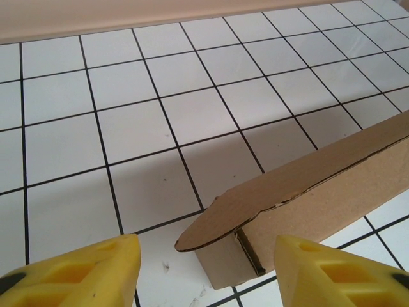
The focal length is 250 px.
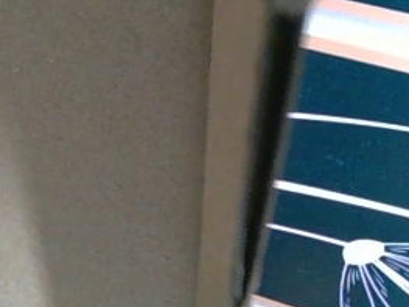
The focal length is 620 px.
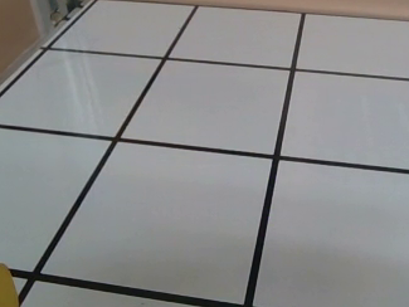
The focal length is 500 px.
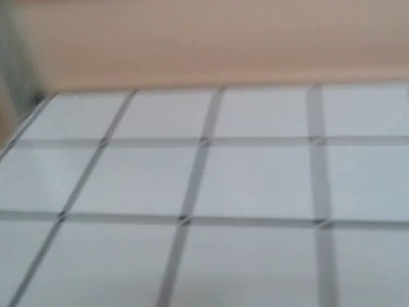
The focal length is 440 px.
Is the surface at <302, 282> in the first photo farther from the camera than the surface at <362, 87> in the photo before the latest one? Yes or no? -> no
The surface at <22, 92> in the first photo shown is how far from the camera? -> around 39.1 cm
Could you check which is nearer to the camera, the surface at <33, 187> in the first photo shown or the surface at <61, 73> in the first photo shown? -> the surface at <33, 187> in the first photo shown
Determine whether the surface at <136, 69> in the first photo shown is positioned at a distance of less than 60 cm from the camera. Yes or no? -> yes
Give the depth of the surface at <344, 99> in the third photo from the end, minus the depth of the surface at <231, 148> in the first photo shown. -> 8.6 cm
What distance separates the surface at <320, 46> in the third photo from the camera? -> around 38.8 cm
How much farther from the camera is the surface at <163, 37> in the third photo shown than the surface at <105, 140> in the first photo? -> 5.6 cm
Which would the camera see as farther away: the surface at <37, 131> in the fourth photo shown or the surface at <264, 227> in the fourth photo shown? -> the surface at <37, 131> in the fourth photo shown
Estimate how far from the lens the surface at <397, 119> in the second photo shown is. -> around 45.4 cm
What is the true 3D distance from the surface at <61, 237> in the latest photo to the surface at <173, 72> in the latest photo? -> around 26.4 cm
